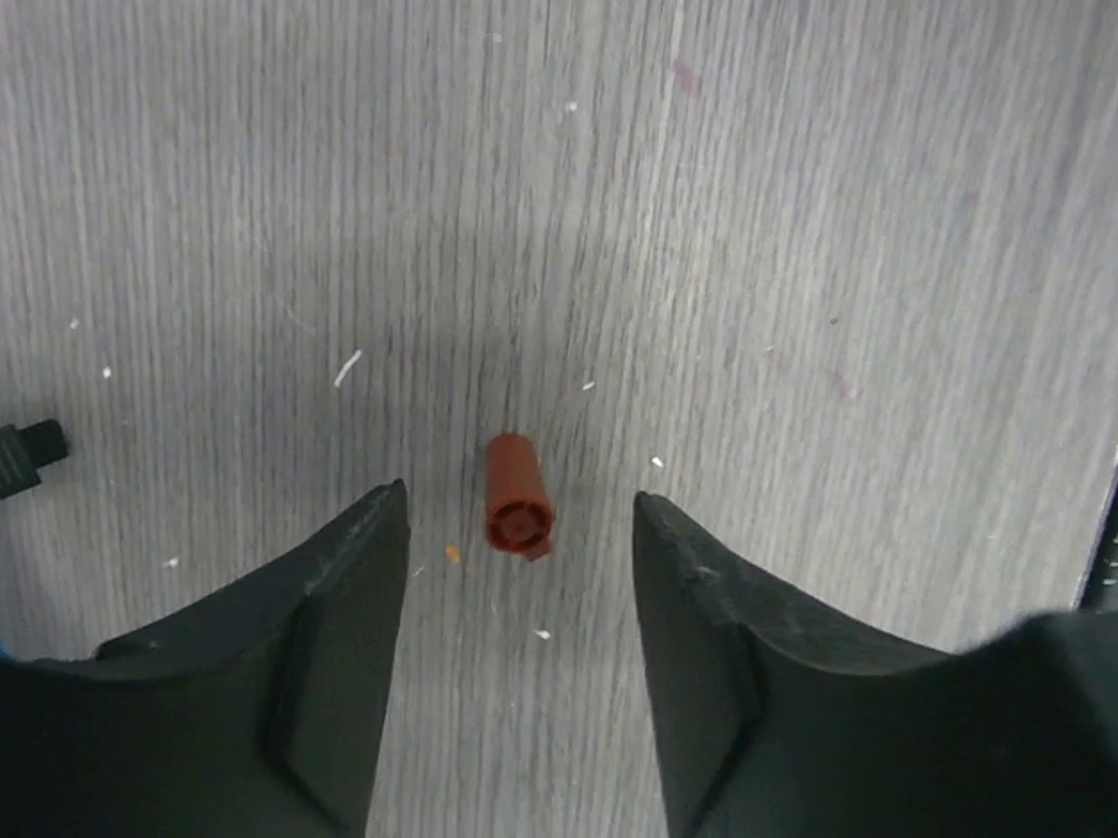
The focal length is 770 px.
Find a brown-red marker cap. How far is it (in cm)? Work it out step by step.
Pixel: (522, 515)
Edge pixels: (486, 497), (547, 497)
Span in pixels = 547 - 486 = 61 px
Real span ≈ 1.1 cm
Depth = focal length × real span / span in pixels = 770 × 1.1 / 61 = 13.9 cm
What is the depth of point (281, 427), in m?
0.167
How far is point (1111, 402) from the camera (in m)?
0.172
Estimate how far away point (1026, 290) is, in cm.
16.4
